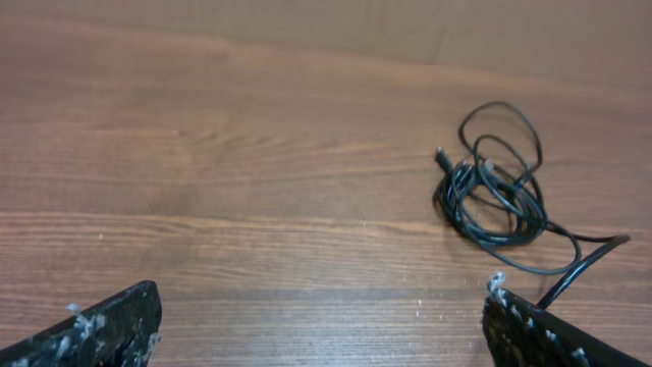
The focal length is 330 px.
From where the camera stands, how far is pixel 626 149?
0.516 metres

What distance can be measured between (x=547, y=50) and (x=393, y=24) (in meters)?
0.312

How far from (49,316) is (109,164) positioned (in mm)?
153

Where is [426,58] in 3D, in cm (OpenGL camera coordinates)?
(18.6, 23.5, -61.7)

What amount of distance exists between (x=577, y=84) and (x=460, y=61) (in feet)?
0.854

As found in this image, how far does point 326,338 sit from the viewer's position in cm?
24.7

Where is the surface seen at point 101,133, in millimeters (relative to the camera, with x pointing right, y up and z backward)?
(-246, 56, -357)

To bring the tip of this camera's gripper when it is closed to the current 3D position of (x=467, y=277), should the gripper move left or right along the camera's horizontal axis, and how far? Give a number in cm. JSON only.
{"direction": "right", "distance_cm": 13.1}

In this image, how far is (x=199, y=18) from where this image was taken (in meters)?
0.533

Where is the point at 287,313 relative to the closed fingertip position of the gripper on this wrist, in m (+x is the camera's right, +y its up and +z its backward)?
(-0.029, -0.066, -0.161)

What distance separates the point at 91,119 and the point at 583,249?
0.560 metres

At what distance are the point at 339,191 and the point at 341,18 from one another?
34.7cm

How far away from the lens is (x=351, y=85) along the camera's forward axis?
515 millimetres

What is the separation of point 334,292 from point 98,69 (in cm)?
42.7

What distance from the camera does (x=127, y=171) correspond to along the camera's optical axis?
1.070ft

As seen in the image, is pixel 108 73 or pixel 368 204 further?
pixel 108 73

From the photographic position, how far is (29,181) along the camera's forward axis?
299 mm

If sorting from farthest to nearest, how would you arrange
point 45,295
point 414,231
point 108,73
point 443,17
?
point 443,17, point 108,73, point 414,231, point 45,295

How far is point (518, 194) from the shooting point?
37.4cm

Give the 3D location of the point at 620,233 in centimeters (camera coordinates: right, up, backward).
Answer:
(34.1, -5.8, -38.0)

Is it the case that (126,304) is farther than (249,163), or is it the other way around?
(249,163)

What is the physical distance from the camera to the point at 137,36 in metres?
0.517

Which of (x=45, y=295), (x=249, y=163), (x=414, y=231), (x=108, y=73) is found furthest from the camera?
(x=108, y=73)

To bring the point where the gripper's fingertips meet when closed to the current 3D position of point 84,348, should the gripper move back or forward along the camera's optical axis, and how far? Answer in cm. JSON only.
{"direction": "back", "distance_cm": 2.9}

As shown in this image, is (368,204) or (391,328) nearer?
(391,328)

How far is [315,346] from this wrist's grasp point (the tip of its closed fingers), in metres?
0.171

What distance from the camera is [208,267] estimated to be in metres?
0.271
